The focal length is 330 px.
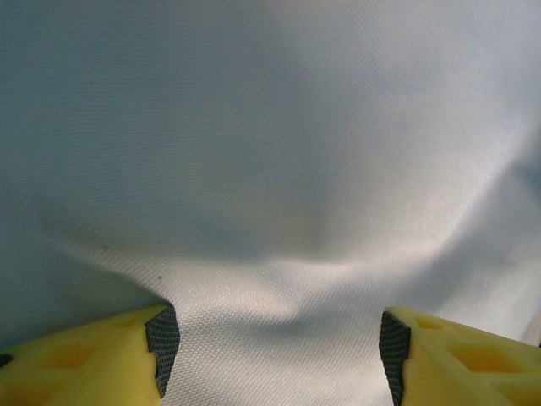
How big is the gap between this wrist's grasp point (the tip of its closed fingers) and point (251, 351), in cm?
3.6

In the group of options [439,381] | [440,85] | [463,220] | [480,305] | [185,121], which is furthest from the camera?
[480,305]

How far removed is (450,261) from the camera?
0.542 feet

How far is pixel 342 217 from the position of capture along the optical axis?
0.119m

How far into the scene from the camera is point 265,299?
0.379 ft

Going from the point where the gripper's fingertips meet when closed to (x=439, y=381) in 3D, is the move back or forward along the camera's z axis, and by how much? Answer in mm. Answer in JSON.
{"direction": "back", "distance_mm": 32}

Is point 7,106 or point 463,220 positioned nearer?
point 7,106

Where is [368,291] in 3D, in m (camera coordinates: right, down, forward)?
(0.042, 0.038, 0.141)

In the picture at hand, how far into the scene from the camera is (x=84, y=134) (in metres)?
0.073

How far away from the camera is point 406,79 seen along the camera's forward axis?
11.1cm

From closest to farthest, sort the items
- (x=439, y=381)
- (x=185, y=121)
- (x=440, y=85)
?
1. (x=439, y=381)
2. (x=185, y=121)
3. (x=440, y=85)

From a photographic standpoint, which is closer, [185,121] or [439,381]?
[439,381]

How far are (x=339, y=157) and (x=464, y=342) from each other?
63 millimetres

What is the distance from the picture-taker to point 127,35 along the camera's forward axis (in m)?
0.070

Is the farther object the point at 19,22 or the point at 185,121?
the point at 185,121

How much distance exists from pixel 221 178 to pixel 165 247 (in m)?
0.025

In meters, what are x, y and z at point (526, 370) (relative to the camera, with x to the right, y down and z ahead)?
(0.047, 0.031, 0.060)

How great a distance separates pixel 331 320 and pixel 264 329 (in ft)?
0.107

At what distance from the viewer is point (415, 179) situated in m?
0.131

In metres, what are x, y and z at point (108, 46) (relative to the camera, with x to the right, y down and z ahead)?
(-0.035, -0.033, 0.070)

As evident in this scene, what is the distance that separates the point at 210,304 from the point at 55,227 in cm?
5.0

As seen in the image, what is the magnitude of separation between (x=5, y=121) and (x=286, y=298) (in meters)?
0.095

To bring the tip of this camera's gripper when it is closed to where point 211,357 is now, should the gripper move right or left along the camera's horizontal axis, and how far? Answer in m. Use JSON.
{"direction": "left", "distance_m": 0.021}

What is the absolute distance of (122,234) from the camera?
85mm

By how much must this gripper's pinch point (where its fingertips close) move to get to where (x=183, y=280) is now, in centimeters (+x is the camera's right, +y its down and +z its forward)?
(-2.7, -1.1, 0.5)

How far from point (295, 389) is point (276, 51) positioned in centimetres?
13.2

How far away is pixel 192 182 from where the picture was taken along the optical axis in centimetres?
8.9
